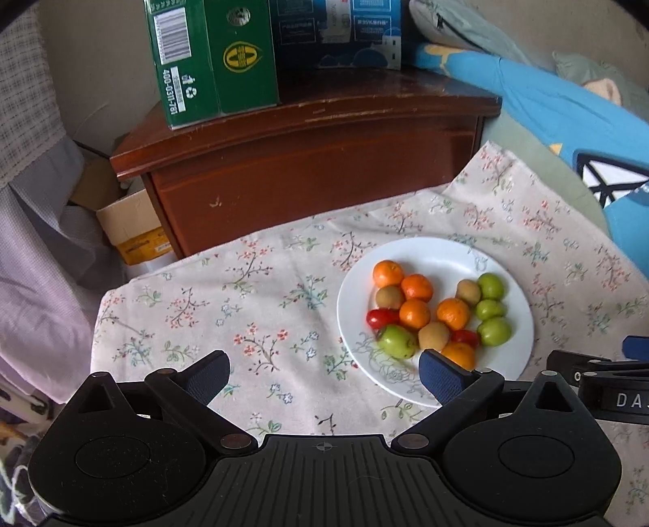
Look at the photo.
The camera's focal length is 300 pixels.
**Question:** Looking at this photo, is the dark wooden cabinet at pixel column 316, row 161 farther from the camera than the blue carton at pixel column 336, row 32?
**Answer:** No.

**Question:** What's the distance from my viewpoint to point column 460, row 72? (Unit: inches)
**Answer:** 14.6

**Question:** Where along the depth axis is the green carton at pixel column 211, row 65, counting from the camera? (Unit: inches)
**Answer:** 8.3

**Question:** i need the depth for point column 308, row 248
(Unit: inches)
**Answer:** 14.1

